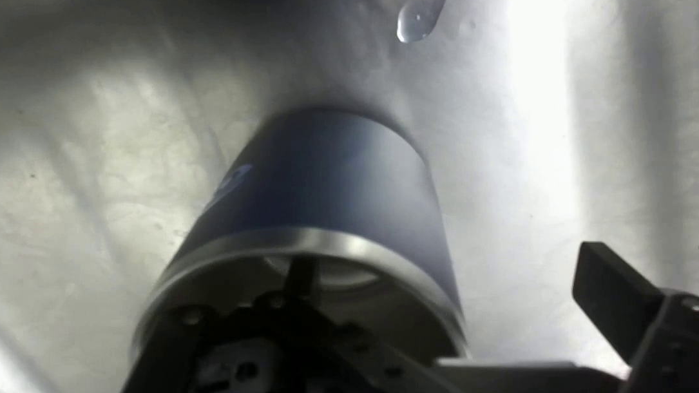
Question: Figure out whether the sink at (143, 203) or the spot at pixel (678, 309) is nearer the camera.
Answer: the spot at pixel (678, 309)

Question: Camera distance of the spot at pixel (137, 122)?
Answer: 19.1 centimetres

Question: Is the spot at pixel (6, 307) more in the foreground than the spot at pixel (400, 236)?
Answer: no

